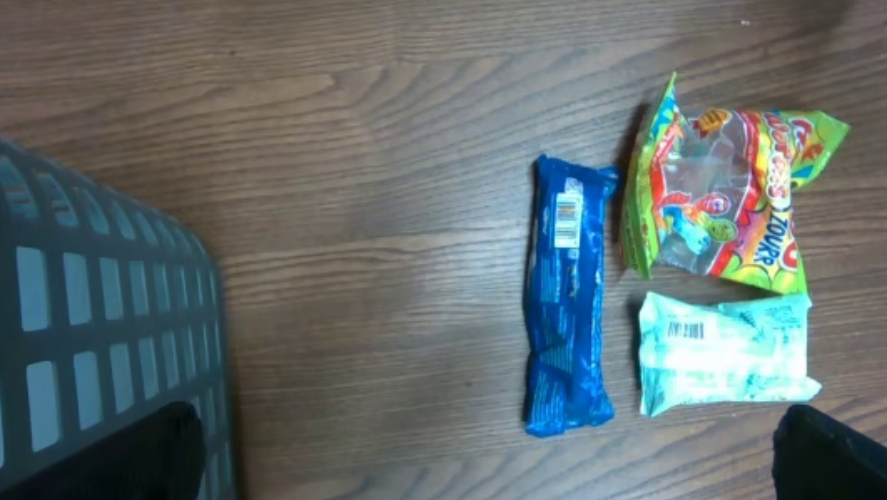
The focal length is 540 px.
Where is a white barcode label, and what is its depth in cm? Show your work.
Pixel: (567, 201)
Opposite edges: (565, 248), (569, 193)
Apparent size = sqrt((569 - 565)^2 + (248 - 193)^2) = 55 px
Actual size ≈ 3.7 cm
Depth = focal length * actual size / apparent size = 540 * 3.7 / 55 = 36.3 cm
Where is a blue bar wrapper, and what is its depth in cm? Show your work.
Pixel: (570, 405)
Opposite edges: (568, 427), (572, 165)
Apparent size = sqrt((572 - 568)^2 + (427 - 165)^2) = 262 px
Actual size ≈ 17.6 cm
Depth = focal length * actual size / apparent size = 540 * 17.6 / 262 = 36.3 cm
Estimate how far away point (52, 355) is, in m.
0.175
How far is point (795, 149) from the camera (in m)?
0.365
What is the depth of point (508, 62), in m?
0.396
